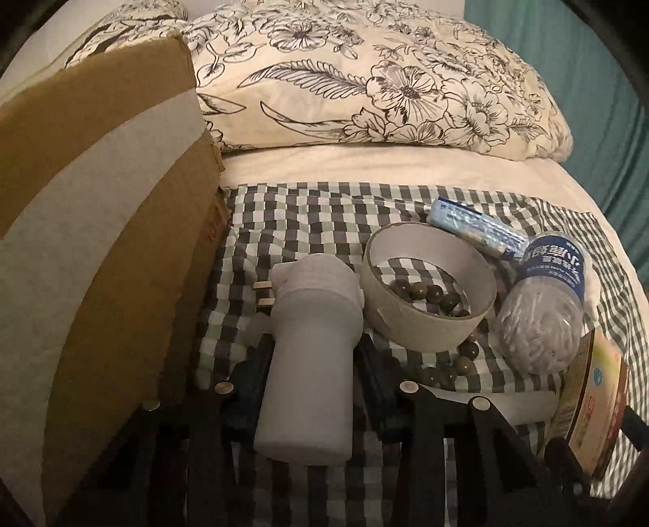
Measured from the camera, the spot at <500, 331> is 122mm away.
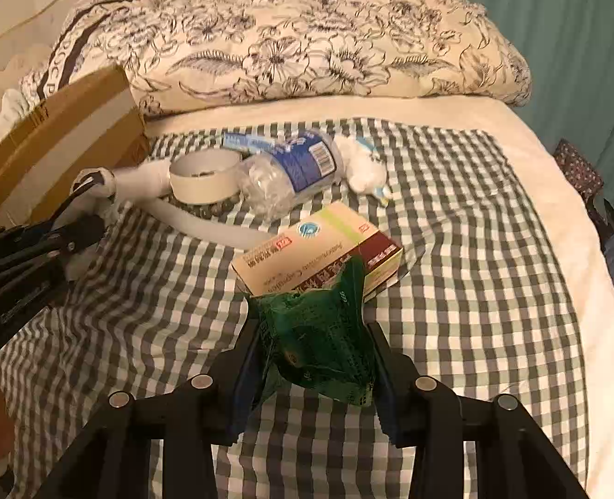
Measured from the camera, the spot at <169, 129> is 409mm away.
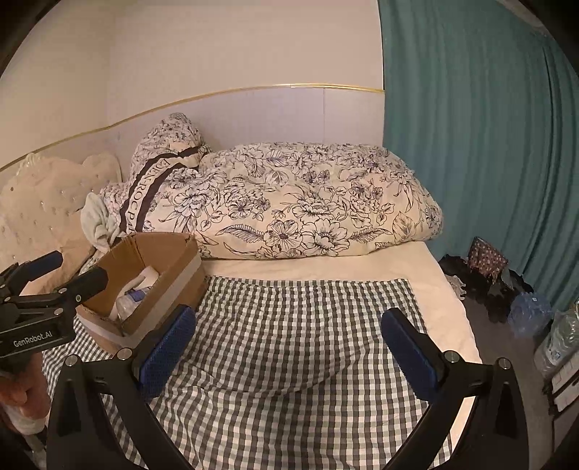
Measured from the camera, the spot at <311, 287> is 510mm away.
